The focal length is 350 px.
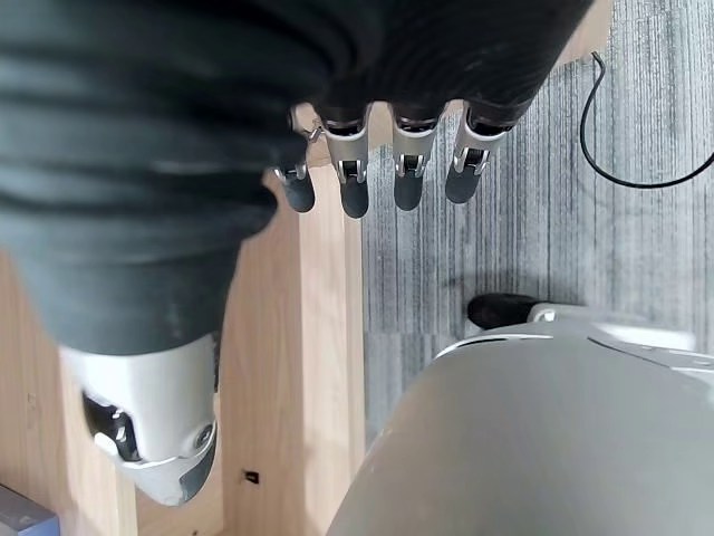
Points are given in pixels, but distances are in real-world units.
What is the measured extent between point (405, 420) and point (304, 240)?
0.57 meters

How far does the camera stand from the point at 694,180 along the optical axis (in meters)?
0.47

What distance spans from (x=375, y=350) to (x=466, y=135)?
0.59 meters

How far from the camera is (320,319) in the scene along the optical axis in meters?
0.67

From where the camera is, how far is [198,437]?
0.07 metres

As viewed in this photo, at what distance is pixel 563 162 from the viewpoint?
54.2 centimetres

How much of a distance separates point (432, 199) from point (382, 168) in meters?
0.12

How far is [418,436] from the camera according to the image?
12.6 centimetres

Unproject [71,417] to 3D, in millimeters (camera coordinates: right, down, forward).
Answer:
(-284, 141, 374)

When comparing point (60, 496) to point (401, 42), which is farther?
point (60, 496)

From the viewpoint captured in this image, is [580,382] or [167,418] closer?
[167,418]

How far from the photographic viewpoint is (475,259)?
602 millimetres

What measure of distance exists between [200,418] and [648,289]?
633mm

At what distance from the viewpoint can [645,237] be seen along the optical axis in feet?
1.64

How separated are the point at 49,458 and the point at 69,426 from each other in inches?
2.54

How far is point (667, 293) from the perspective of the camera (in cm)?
48.7

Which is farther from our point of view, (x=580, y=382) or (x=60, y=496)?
(x=60, y=496)

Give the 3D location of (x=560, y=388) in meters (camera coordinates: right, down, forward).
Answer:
(0.088, 0.041, 0.139)

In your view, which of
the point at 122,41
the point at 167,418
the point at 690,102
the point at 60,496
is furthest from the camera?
the point at 690,102

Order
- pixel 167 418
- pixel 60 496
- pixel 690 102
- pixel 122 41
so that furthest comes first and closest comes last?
pixel 690 102
pixel 60 496
pixel 167 418
pixel 122 41

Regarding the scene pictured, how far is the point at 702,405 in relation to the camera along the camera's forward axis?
0.13 metres

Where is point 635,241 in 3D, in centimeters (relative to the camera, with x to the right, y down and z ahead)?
(42.6, -6.2, 50.3)

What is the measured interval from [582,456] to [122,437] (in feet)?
0.41
